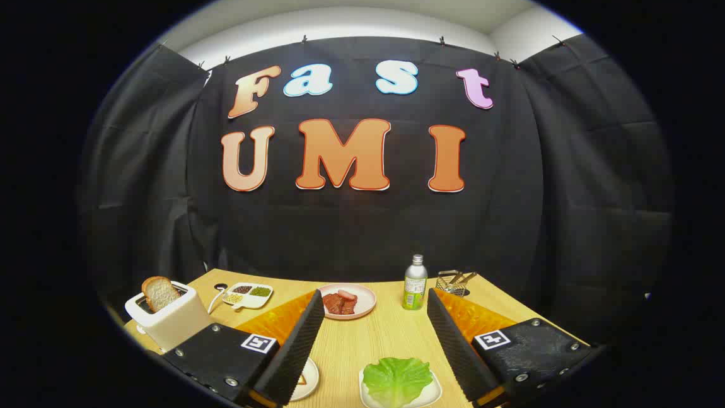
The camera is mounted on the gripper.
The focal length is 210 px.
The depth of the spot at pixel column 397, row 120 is 0.76 meters.
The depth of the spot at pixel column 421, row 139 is 0.76 meters.
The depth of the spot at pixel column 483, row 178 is 0.77 meters.
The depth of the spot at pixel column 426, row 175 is 0.77 meters.
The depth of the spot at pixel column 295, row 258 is 0.84 meters.
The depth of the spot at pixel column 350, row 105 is 0.76 meters.
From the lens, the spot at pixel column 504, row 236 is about 0.77 meters away.
